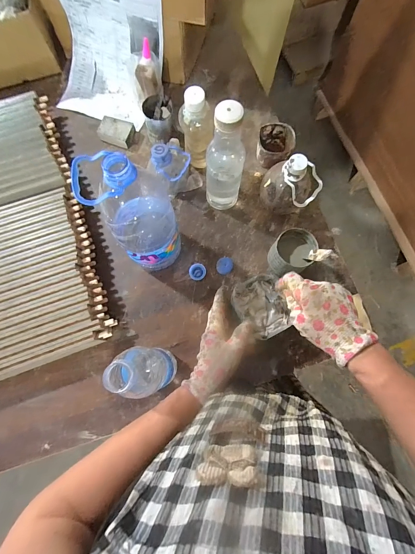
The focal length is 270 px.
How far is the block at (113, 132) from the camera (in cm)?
57.8
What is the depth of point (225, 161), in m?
0.425
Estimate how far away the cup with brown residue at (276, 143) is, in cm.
56.1
